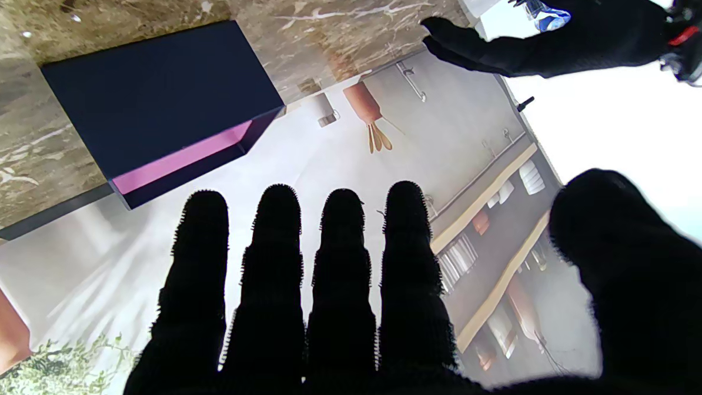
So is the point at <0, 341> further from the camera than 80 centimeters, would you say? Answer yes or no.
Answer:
no
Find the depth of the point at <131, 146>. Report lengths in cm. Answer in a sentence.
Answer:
The range from the camera to the point at <131, 146> is 18.6 centimeters.
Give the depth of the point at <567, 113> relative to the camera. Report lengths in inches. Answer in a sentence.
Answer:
Measured from the camera, the point at <567, 113> is 40.5 inches away.
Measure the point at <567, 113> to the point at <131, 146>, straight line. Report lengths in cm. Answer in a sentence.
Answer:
The point at <567, 113> and the point at <131, 146> sit about 119.3 centimeters from each other.
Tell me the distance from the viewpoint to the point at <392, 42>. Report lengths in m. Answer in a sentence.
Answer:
The point at <392, 42> has a depth from the camera of 0.561 meters.
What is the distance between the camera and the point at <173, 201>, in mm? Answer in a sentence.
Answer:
Looking through the camera, the point at <173, 201> is about 535 millimeters away.
